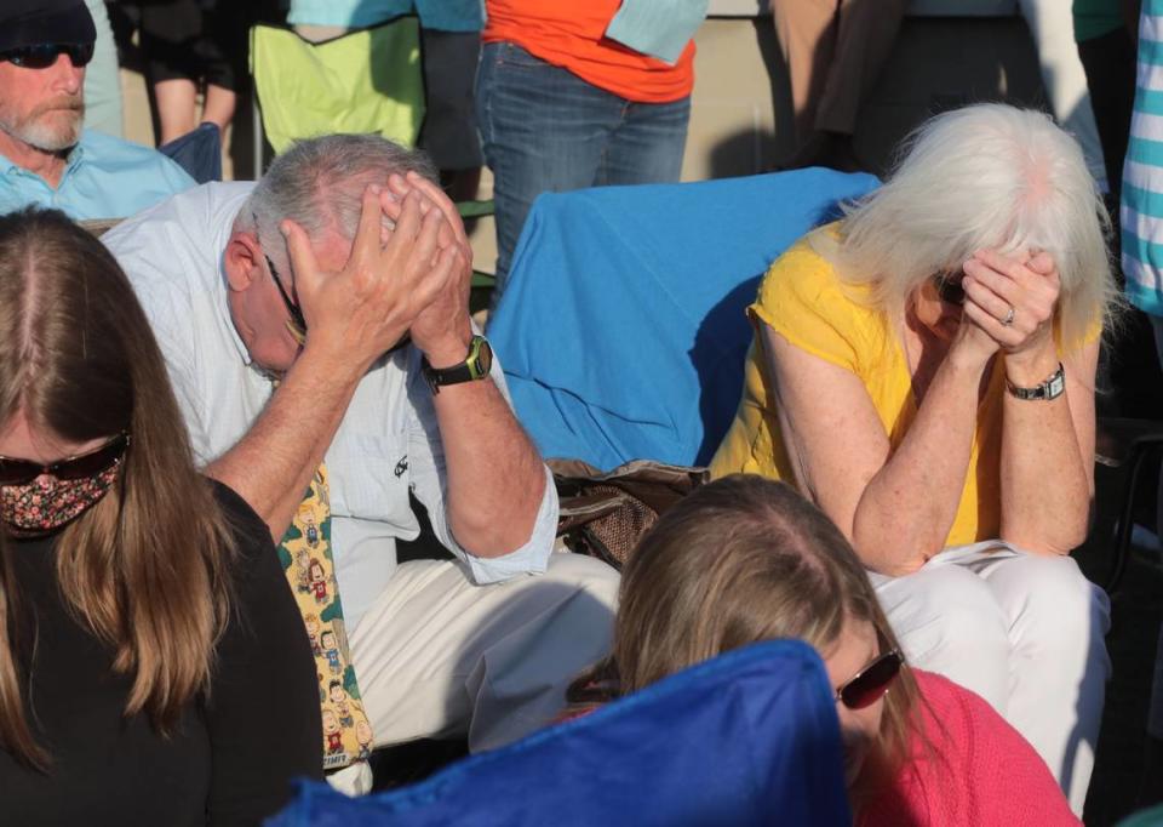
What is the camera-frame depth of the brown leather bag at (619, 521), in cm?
655.1
